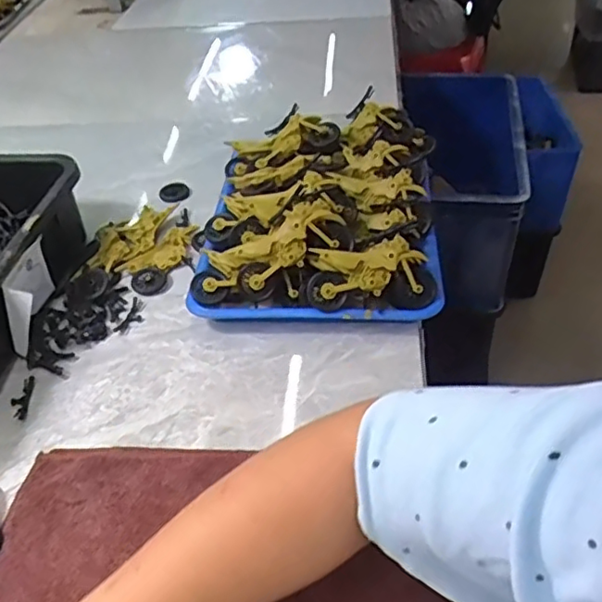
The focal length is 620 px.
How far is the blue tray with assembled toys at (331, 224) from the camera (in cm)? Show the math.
Edges: (185, 297), (444, 297)
Actual size ≈ 29.0 cm
Apparent size = 444 − 185 = 259 px
Depth = focal length × actual size / apparent size = 620 × 29.0 / 259 = 69.4 cm
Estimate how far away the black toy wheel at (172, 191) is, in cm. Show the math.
Edges: (158, 195), (190, 189)
Actual size ≈ 4.2 cm
Apparent size = √((190 − 158)² + (195 − 189)²) = 33 px
Depth = focal length × actual size / apparent size = 620 × 4.2 / 33 = 78.9 cm
